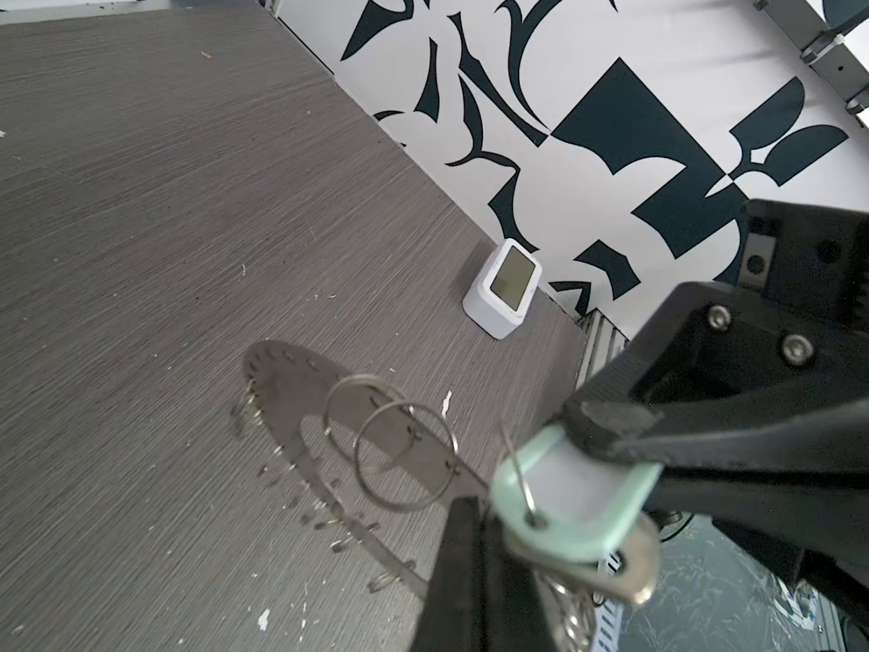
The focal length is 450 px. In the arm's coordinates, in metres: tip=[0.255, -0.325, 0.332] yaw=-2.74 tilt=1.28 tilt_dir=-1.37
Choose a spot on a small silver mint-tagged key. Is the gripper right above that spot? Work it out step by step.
Small silver mint-tagged key: pixel (577, 532)
Spot straight below the gripper: (473, 529)
Gap right in the image ≈ 0.005 m
Gap up in the image ≈ -0.005 m
Image right, in the arm's axes = (cos(yaw), sin(yaw)) = (cos(-2.74), sin(-2.74)) = (-0.920, -0.391)
Image up, in the arm's axes = (-sin(yaw), cos(yaw)) = (0.391, -0.920)
Move = gap right × image right + gap up × image up = 0.005 × (-0.920, -0.391) + (-0.005) × (0.391, -0.920) = (-0.007, 0.003) m
New position = tip + move = (0.255, -0.325) + (-0.007, 0.003) = (0.248, -0.322) m
Distance to move = √((-0.007)² + 0.003²) = 0.008 m
Lined up (within 0.02 m)? 0.008 < 0.02, so yes
